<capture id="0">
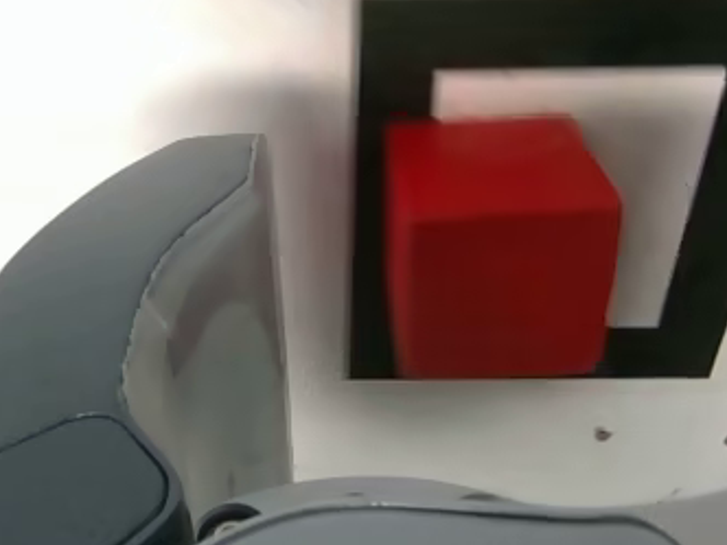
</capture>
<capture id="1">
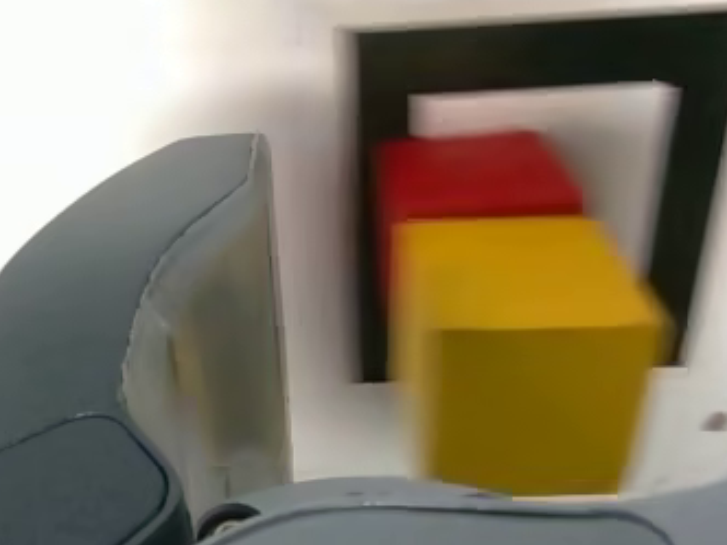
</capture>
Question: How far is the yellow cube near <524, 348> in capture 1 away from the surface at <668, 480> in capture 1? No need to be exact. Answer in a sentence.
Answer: The direct distance between the yellow cube near <524, 348> in capture 1 and the surface at <668, 480> in capture 1 works out to 16 centimeters.

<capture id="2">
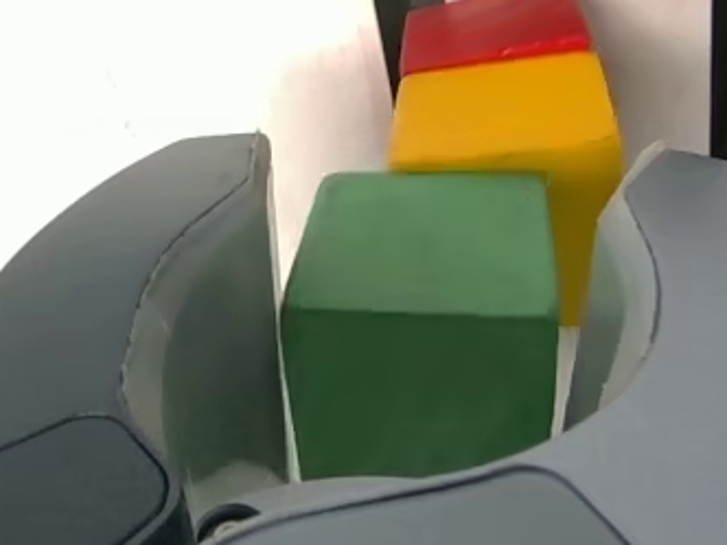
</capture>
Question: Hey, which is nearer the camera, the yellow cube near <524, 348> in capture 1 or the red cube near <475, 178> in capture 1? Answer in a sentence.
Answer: Between the red cube near <475, 178> in capture 1 and the yellow cube near <524, 348> in capture 1, the nearer to the camera turns out to be the yellow cube.

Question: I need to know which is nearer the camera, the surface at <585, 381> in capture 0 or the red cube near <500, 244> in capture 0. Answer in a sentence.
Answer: Of the surface at <585, 381> in capture 0 and the red cube near <500, 244> in capture 0, the one in front from the camera's view is the red cube near <500, 244> in capture 0.

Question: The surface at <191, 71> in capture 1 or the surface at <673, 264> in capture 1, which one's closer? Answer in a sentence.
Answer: Between the surface at <673, 264> in capture 1 and the surface at <191, 71> in capture 1, the one more in the foreground is the surface at <191, 71> in capture 1.

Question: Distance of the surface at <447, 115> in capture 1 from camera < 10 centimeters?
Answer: no

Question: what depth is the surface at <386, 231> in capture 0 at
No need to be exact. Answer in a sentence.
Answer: The surface at <386, 231> in capture 0 has a depth from the camera of 20 centimeters.

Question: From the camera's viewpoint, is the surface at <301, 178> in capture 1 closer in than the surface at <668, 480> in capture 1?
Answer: yes

